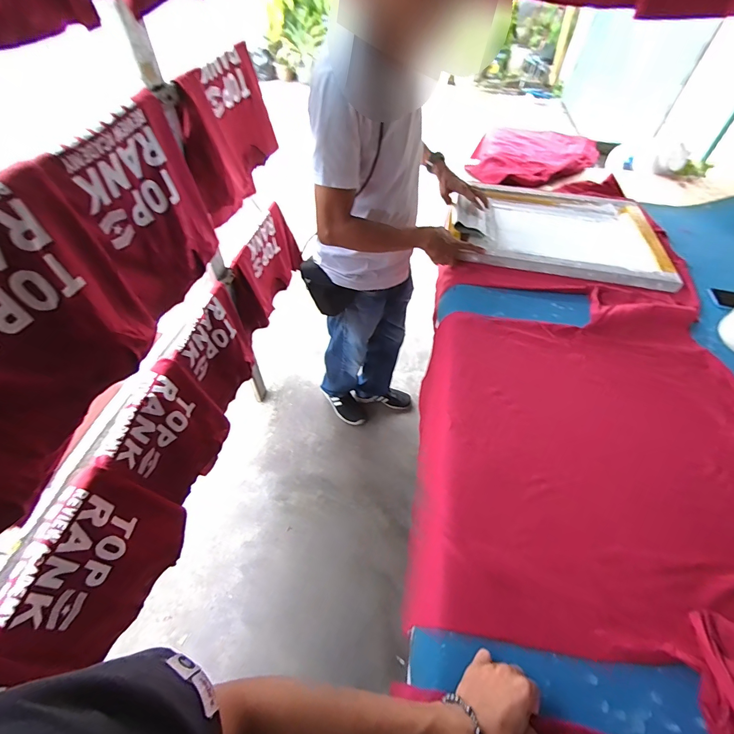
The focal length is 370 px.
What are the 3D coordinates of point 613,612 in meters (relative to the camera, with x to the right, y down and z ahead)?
(0.330, 0.328, 0.493)

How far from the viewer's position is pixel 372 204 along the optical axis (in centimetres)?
87.1

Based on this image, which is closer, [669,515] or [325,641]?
[669,515]

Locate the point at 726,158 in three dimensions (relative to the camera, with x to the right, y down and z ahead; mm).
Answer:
(1782, -1034, 1829)

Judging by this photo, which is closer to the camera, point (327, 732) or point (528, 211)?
point (327, 732)

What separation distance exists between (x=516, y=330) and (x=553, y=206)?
0.65 meters

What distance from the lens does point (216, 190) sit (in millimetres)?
1022

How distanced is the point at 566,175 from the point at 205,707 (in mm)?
1704

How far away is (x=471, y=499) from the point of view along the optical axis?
584 mm

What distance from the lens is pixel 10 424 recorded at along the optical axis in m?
0.56

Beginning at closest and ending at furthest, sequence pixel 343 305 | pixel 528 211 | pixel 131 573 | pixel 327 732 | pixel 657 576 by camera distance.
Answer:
1. pixel 327 732
2. pixel 657 576
3. pixel 131 573
4. pixel 343 305
5. pixel 528 211

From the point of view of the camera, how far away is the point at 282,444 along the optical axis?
5.215 feet

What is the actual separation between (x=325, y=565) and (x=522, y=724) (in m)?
1.04

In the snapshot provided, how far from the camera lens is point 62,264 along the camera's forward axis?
0.61 metres

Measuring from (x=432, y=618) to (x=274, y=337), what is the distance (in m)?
1.41

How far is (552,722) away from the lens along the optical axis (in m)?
0.42

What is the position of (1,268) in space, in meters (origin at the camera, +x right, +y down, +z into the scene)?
(-0.524, -0.141, 0.530)

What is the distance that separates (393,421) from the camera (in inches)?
65.26

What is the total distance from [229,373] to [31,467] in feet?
2.29

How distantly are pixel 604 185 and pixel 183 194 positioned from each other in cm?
139.5

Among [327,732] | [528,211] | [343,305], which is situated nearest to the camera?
[327,732]

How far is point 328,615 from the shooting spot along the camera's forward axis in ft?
3.99

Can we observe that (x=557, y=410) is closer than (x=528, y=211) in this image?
Yes
